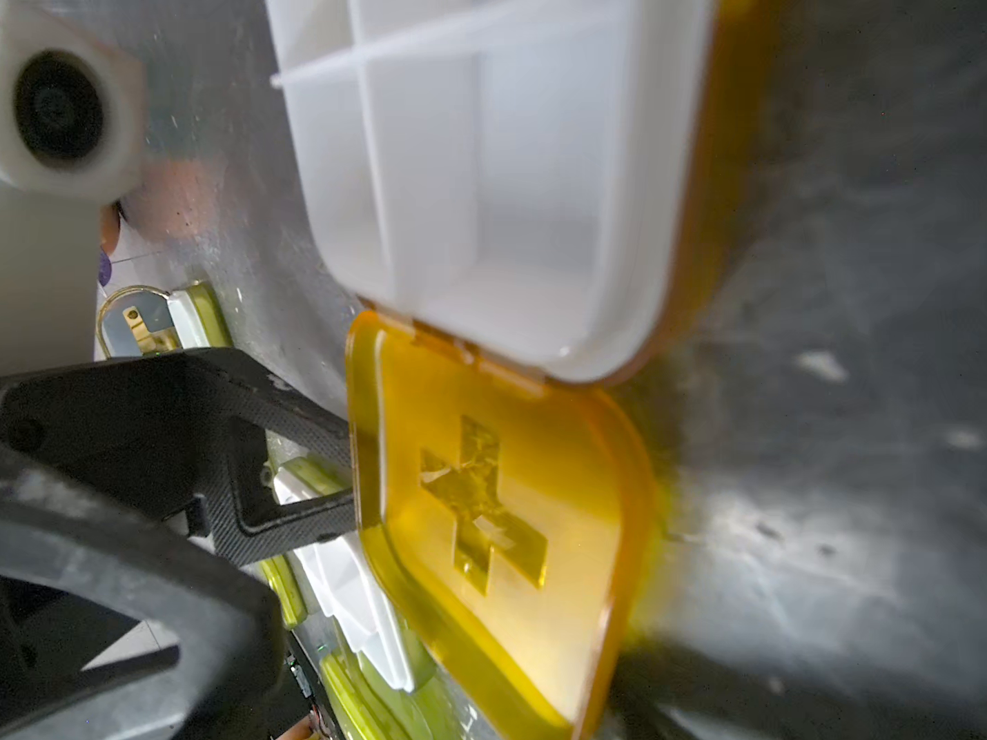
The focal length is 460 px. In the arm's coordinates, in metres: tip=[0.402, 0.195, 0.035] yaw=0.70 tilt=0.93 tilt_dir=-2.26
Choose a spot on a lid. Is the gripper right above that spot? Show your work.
Lid: at (525, 544)
Going straight down, the gripper lands at: (524, 602)
Offset right in the picture ≈ 0.006 m
Offset up in the picture ≈ 0.033 m
Picture right, in the arm's axes = (cos(yaw), sin(yaw)) = (cos(0.70), sin(0.70)) = (0.765, 0.644)
Picture up, in the arm's axes = (-sin(yaw), cos(yaw)) = (-0.644, 0.765)
Move = offset right * picture right + offset up * picture up = 0.006 * (0.765, 0.644) + 0.033 * (-0.644, 0.765) = (-0.017, 0.029) m
Goal = tip + move = (0.402, 0.195) + (-0.017, 0.029) = (0.385, 0.224) m
Length of the move = sqrt((-0.017)^2 + 0.029^2) = 0.034 m
Lined up (within 0.02 m)? 0.034 >= 0.02, so no
